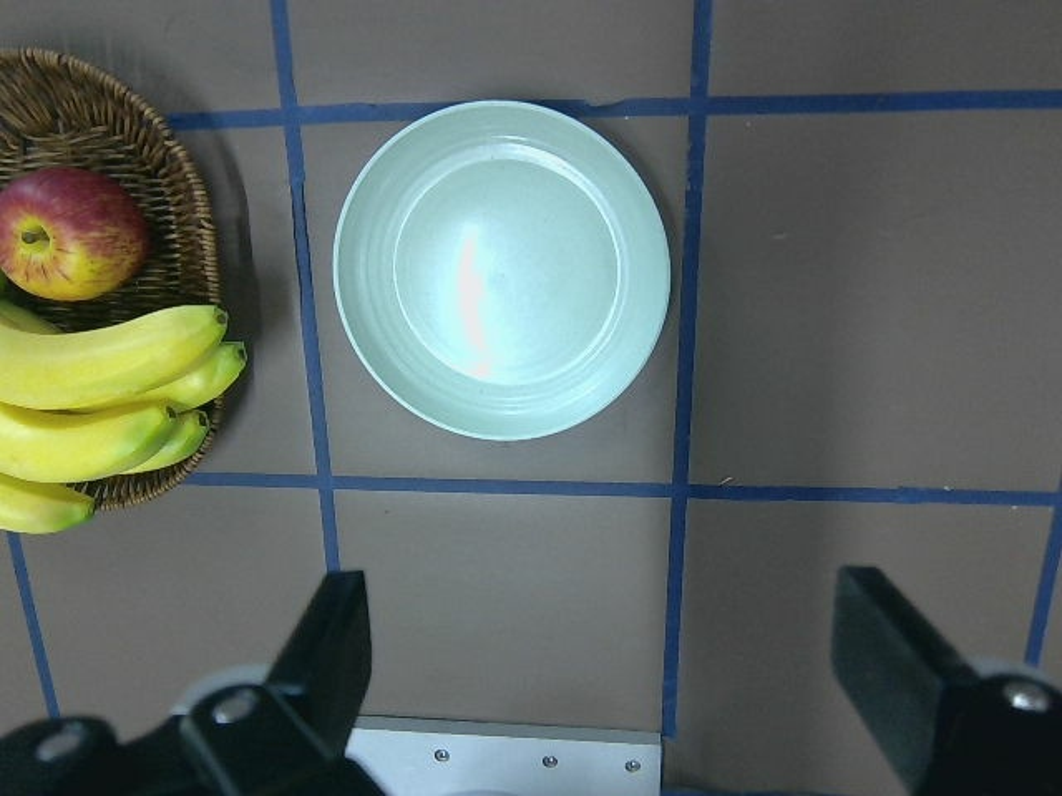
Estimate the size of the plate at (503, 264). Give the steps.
Actual size ~ 19.8 cm
Edges: (501, 101), (501, 438)
Apparent size = 438 - 101 = 337 px
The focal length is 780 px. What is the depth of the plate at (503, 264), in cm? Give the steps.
Distance = focal length * actual size / apparent size = 780 * 19.8 / 337 = 45.8 cm
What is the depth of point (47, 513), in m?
0.472
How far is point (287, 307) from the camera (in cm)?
49.6
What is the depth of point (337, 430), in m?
0.517
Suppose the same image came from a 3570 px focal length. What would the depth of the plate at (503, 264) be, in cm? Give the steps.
Distance = focal length * actual size / apparent size = 3570 * 19.8 / 337 = 209.8 cm
